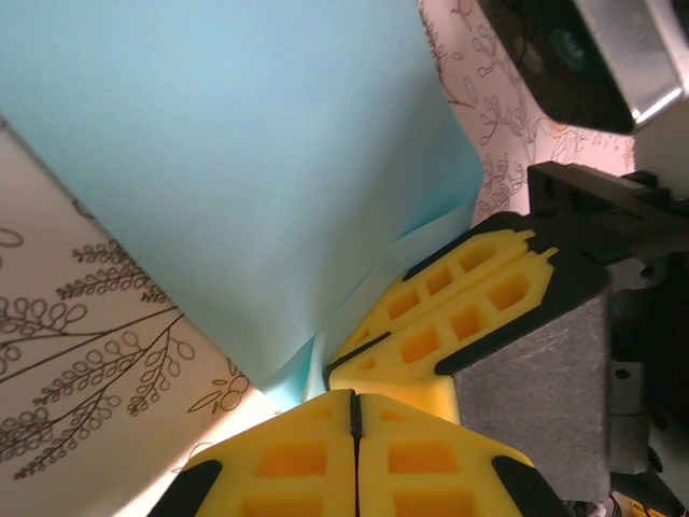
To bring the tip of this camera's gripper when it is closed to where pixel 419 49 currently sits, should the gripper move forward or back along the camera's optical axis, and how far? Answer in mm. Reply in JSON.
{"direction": "forward", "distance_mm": 24}

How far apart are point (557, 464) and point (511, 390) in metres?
0.026

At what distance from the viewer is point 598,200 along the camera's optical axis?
10.7cm

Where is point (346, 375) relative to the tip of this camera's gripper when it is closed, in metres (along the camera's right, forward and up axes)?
(-0.002, 0.012, 0.005)

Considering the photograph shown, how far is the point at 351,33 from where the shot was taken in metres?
0.100

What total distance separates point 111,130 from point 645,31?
0.301ft

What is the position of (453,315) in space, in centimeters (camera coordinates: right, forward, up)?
(2.5, 10.0, -1.3)

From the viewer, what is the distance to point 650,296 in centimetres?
9.4

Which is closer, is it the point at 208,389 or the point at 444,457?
the point at 444,457

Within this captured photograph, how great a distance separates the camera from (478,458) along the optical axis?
0.063 meters

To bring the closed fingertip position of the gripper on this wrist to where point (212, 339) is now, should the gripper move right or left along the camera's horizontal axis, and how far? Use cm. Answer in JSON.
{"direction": "left", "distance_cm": 3.1}

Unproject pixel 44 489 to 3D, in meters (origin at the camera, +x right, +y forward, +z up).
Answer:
(-0.053, 0.072, -0.040)

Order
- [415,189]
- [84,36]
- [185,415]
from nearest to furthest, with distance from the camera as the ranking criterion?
[84,36] < [185,415] < [415,189]

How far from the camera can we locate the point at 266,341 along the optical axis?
0.100m

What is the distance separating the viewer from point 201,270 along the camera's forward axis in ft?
0.280

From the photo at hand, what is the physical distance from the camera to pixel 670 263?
0.086 metres

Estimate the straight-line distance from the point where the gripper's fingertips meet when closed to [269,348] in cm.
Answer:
2.6

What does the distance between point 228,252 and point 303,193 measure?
0.023 metres

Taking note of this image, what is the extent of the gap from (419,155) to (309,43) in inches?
1.92

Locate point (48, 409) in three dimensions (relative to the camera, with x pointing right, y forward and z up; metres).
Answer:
(-0.051, 0.070, -0.026)

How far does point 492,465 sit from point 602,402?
4.2 centimetres

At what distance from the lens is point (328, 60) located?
3.83 inches

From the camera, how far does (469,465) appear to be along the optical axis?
0.062 metres

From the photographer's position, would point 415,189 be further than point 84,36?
Yes

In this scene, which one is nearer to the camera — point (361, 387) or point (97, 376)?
point (97, 376)

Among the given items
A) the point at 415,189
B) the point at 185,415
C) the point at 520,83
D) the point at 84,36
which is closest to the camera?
the point at 84,36
